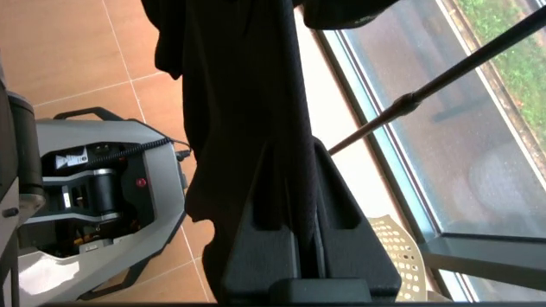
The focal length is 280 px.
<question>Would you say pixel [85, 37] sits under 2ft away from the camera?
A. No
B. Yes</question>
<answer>A.</answer>
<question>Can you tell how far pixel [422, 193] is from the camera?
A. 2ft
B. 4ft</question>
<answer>B.</answer>
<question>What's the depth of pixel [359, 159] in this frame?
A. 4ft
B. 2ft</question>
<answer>A.</answer>
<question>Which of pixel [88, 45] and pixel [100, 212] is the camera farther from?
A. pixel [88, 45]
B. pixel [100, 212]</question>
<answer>A.</answer>
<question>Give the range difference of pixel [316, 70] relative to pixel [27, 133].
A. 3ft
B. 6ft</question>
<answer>A.</answer>
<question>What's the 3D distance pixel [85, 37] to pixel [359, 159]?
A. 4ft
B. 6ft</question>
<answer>A.</answer>
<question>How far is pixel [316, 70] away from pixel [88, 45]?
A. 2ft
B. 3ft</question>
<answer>B.</answer>
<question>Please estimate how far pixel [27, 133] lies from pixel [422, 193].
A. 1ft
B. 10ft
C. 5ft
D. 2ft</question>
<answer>C.</answer>
